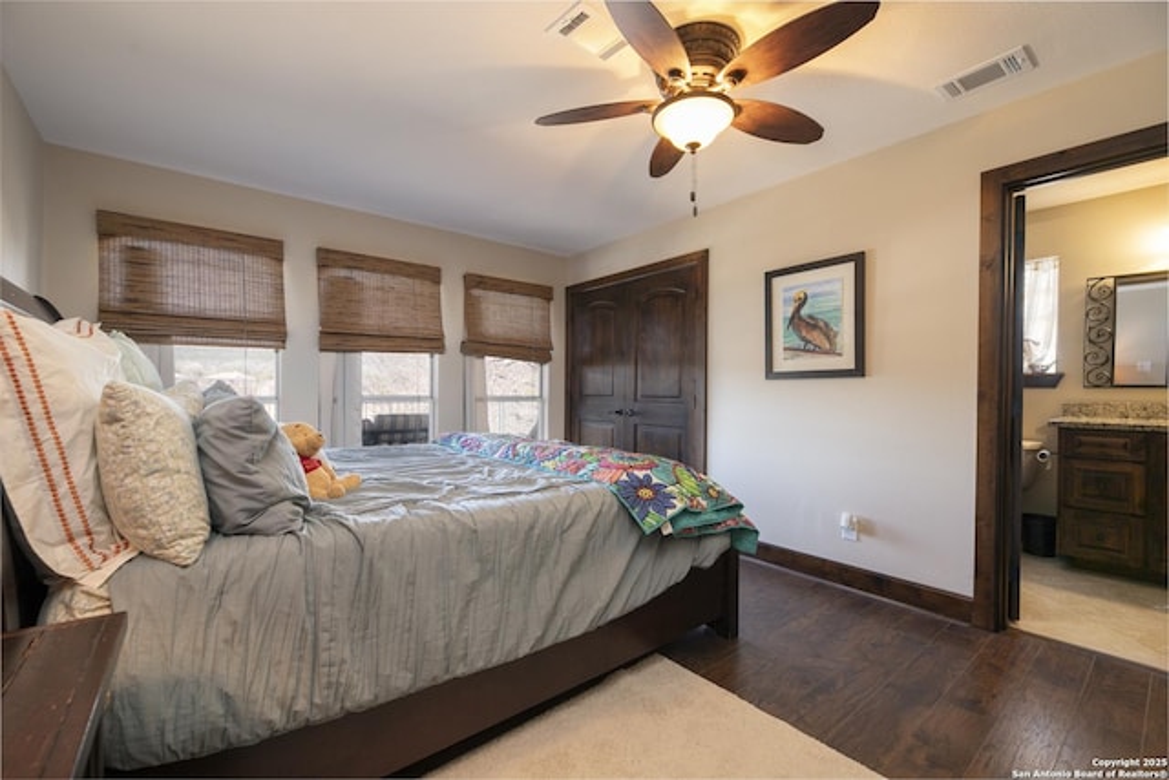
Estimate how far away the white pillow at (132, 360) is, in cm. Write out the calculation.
Endpoints: (110, 331), (162, 389)
Real span: about 29.2 cm
Apparent span = sqrt((162 - 110)^2 + (389 - 331)^2) = 78 px
Focal length: about 490 px
Distance from the camera = focal length * real span / apparent span = 490 * 29.2 / 78 = 183.4 cm
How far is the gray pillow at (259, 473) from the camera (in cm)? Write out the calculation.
Endpoints: (252, 397), (252, 535)
Real span: about 35.5 cm
Apparent span = 535 - 397 = 138 px
Distance from the camera = focal length * real span / apparent span = 490 * 35.5 / 138 = 126.1 cm
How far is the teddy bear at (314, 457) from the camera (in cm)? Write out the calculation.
Endpoints: (301, 422), (334, 499)
Real span: about 30.8 cm
Apparent span = sqrt((334 - 301)^2 + (499 - 422)^2) = 84 px
Distance from the camera = focal length * real span / apparent span = 490 * 30.8 / 84 = 179.7 cm
